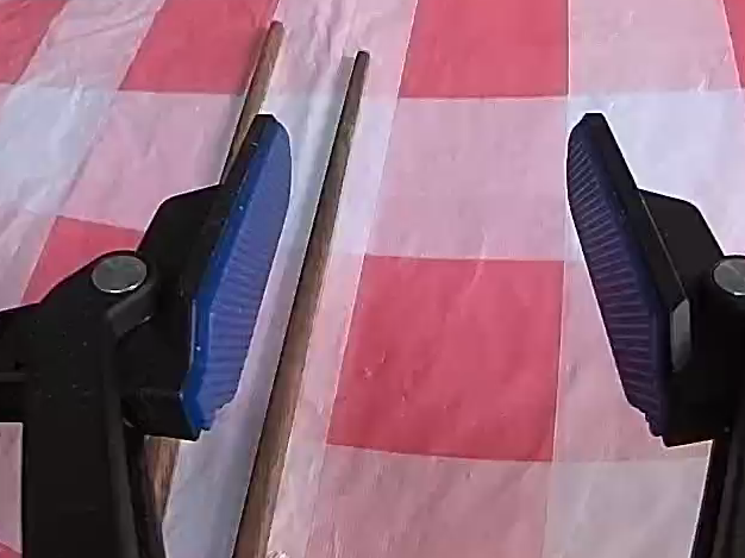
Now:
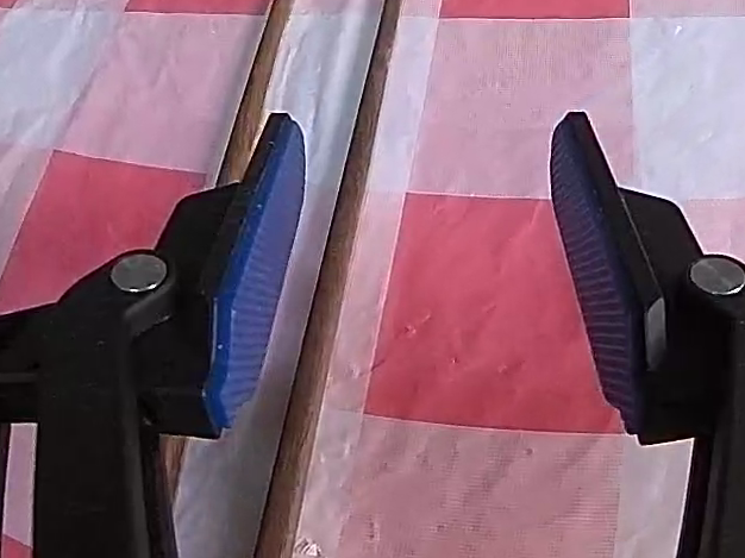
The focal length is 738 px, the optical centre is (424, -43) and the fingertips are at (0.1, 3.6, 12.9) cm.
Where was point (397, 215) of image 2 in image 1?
[357, 273]
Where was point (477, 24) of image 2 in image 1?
[433, 103]
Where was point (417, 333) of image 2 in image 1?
[373, 374]
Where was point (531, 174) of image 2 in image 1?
[477, 236]
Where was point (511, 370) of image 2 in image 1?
[454, 406]
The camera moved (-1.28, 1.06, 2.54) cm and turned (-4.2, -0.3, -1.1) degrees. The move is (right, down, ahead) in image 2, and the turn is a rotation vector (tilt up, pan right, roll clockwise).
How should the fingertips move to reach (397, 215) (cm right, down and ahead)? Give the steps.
Same point in image 1: (357, 273)
Lens distortion: too large to triangulate
Depth ≈ 17.3 cm
Right of the camera ≈ -0.7 cm
Down from the camera ≈ 6.3 cm
From the fingertips = (right, down, depth) − fingertips = (-0.7, 6.3, 17.3) − (0.1, 3.6, 12.9) = (-0.8, 2.7, 4.4) cm
Would the fingertips close on that exact spot? no
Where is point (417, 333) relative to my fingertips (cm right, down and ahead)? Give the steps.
Same point in image 1: (373, 374)
Lens distortion: too large to triangulate
Depth ≈ 15.0 cm
Right of the camera ≈ -0.2 cm
Down from the camera ≈ 8.4 cm
From the fingertips = (right, down, depth) − fingertips = (-0.2, 8.4, 15.0) − (0.1, 3.6, 12.9) = (-0.3, 4.8, 2.1) cm
Would the fingertips close on that exact spot? no
